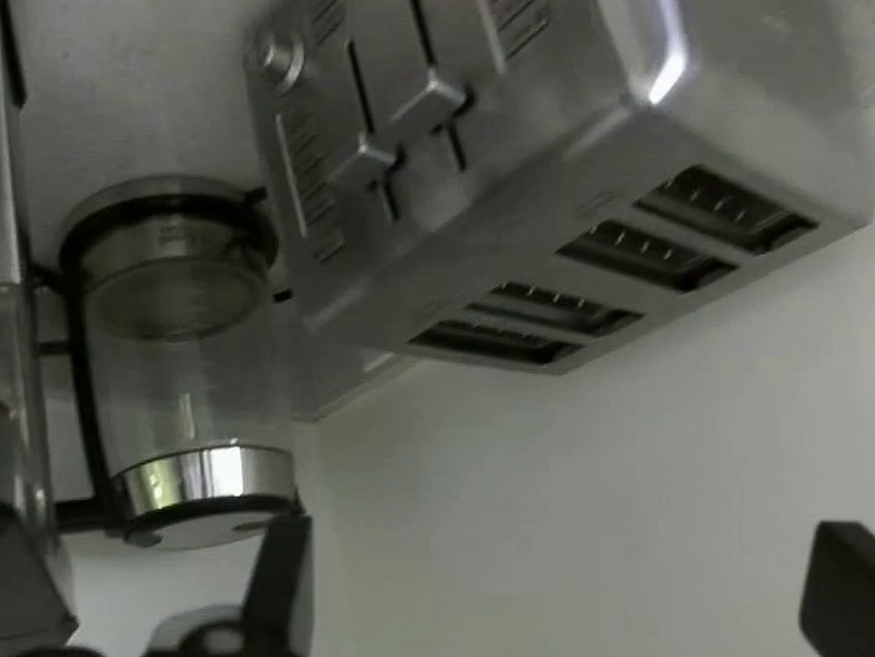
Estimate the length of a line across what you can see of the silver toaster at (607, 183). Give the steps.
Real span ≈ 37.1 cm
Edge pixels: (269, 183), (874, 183)
Apparent span = 874 - 269 = 605 px
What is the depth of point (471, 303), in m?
0.56
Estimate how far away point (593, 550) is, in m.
0.72
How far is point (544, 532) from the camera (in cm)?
75.5
